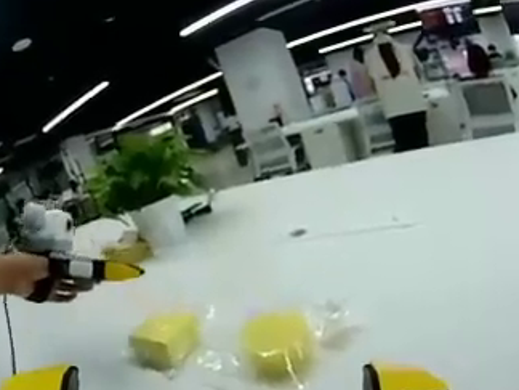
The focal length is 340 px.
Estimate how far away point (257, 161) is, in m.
3.781
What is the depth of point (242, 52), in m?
5.237
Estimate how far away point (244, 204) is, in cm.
111.3
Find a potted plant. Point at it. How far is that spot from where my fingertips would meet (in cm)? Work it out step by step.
Where the fingertips would meet: at (247, 358), depth ≈ 12.8 cm
Potted plant: at (140, 178), depth ≈ 88.7 cm
Ahead = object depth − fingertip depth = 88.7 − 12.8 = 75.9 cm
Right of the fingertips ≈ -22.3 cm
Down from the fingertips ≈ -16.7 cm
Straight-line distance = √(ahead² + right² + down²) = √(75.9² + (-22.3)² + (-16.7)²) = 80.9 cm
